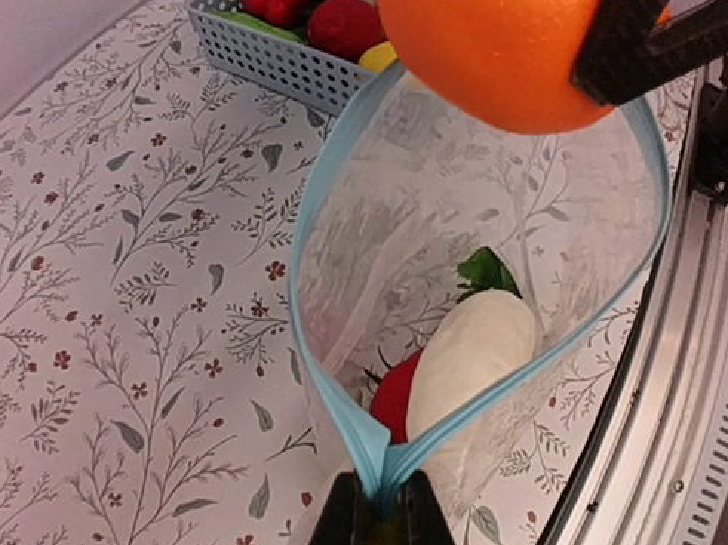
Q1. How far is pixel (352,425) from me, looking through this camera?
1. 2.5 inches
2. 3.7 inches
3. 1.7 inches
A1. 2.

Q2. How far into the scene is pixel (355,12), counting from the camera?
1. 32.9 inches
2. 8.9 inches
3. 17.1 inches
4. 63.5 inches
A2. 3.

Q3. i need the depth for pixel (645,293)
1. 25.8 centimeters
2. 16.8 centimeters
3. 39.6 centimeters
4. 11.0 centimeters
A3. 3.

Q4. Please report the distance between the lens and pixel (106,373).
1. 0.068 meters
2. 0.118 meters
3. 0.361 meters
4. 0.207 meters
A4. 3.

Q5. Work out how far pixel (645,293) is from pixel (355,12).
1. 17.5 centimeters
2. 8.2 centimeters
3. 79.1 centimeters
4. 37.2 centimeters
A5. 4.

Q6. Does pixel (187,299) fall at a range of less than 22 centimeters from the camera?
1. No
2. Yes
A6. 1.

